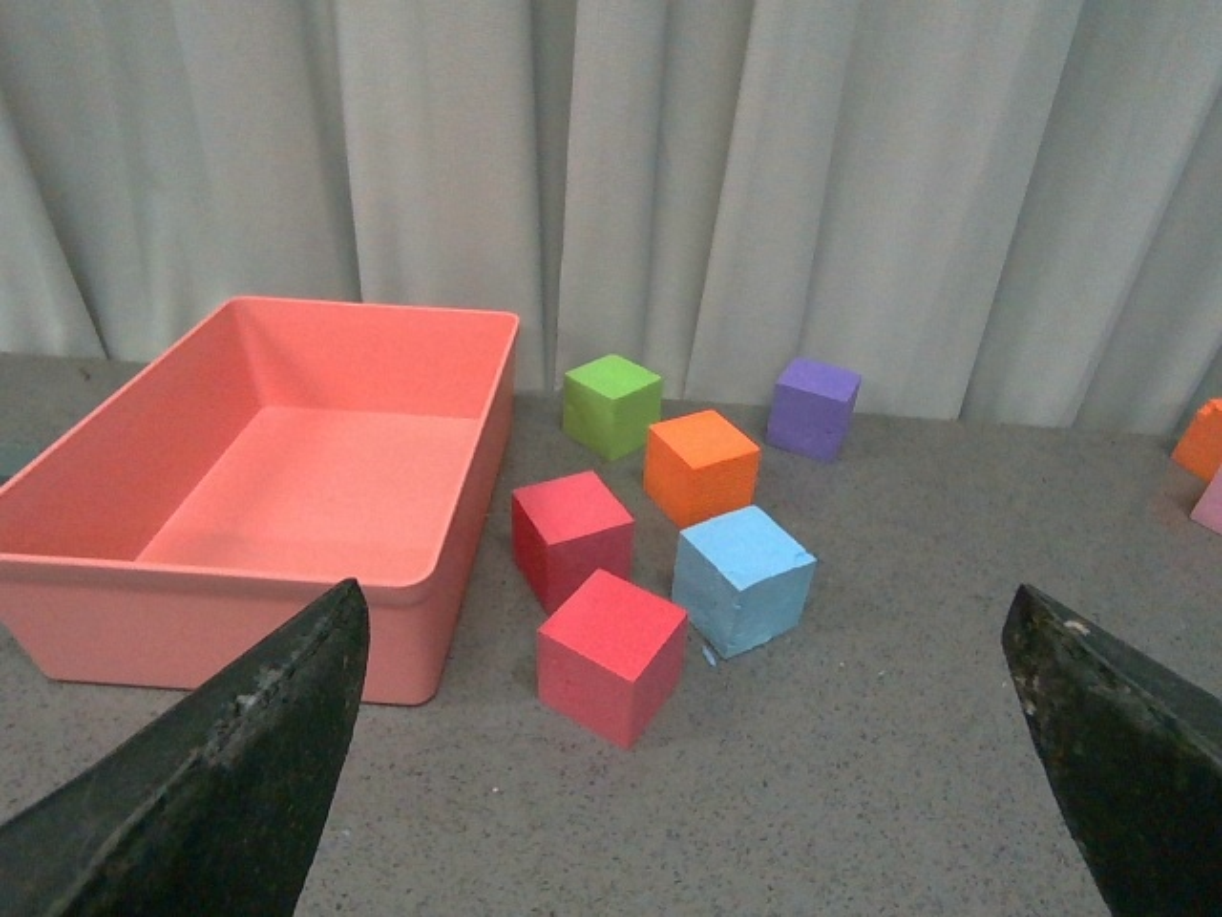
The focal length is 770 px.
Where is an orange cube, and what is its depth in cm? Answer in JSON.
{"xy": [701, 463], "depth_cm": 53.4}
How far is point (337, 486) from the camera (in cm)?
58.7
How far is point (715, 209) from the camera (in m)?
0.642
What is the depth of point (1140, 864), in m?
0.077
